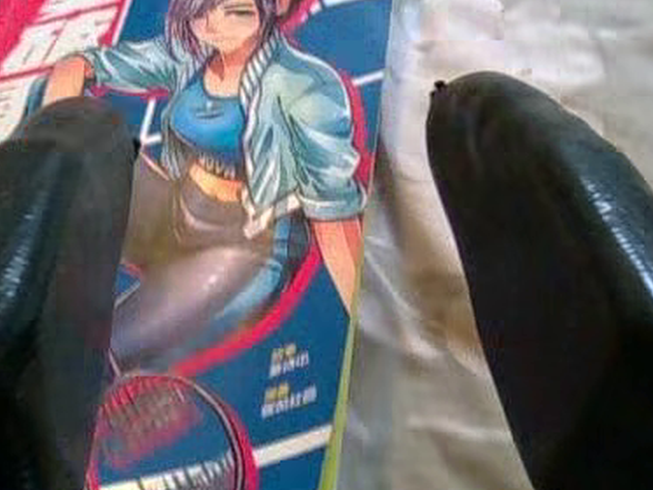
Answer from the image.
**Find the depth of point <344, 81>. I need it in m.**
0.221

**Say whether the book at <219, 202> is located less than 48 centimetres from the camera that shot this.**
yes

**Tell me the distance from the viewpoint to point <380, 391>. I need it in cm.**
19.1

